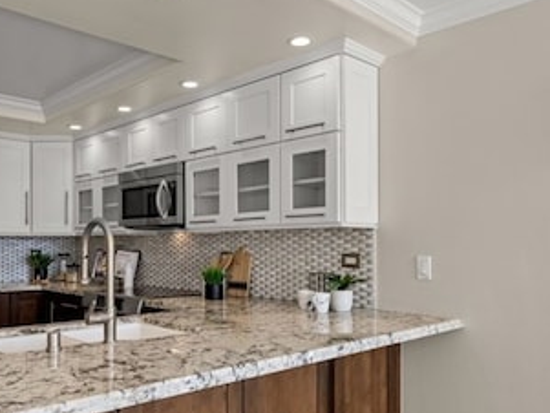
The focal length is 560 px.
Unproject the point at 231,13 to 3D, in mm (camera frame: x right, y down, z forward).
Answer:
(-210, -855, 2545)

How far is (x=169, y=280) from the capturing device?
181 inches

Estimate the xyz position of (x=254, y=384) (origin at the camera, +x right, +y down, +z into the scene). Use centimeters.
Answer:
(-8, 68, 209)

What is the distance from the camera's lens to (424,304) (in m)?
3.00

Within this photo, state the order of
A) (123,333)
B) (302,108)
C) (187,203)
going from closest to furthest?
(123,333)
(302,108)
(187,203)

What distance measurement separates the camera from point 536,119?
269cm

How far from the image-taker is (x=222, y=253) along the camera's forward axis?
4.11m

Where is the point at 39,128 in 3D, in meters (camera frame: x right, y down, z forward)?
(-2.07, -0.68, 4.71)

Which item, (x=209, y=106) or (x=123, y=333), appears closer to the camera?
(x=123, y=333)

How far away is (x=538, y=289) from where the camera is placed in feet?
8.69

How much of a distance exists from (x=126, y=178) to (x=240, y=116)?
137 cm

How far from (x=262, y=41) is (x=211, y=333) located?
152 cm

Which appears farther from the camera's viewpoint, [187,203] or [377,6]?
[187,203]

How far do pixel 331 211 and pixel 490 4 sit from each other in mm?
1212

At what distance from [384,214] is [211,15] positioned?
1.42 metres

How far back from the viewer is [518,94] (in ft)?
9.04

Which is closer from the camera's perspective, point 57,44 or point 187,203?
point 57,44

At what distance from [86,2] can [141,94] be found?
1.47m

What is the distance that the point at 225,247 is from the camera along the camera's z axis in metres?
4.09

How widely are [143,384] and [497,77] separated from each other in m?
2.24

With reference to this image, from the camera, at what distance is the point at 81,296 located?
4366 mm

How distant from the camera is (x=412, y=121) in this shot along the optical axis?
10.3 feet

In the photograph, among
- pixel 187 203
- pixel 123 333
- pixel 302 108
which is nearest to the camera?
pixel 123 333
